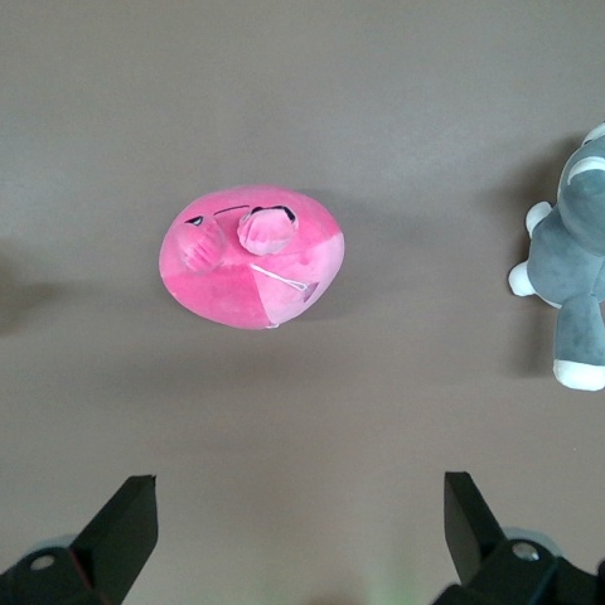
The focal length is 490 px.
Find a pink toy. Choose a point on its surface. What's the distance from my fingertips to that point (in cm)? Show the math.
Where the fingertips would meet: pixel (301, 482), depth: about 16.4 cm
Pink toy: pixel (250, 255), depth: about 43.5 cm
Forward = object depth - fingertip depth = 43.5 - 16.4 = 27.1 cm
Right of the fingertips: about -6.3 cm
Down from the fingertips: about -10.4 cm
Straight-line distance = sqrt(forward^2 + right^2 + down^2) = sqrt(27.1^2 + (-6.3)^2 + (-10.4)^2) = 29.7 cm
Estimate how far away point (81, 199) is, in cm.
57.6
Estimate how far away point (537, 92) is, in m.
0.550
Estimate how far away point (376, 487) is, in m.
0.649
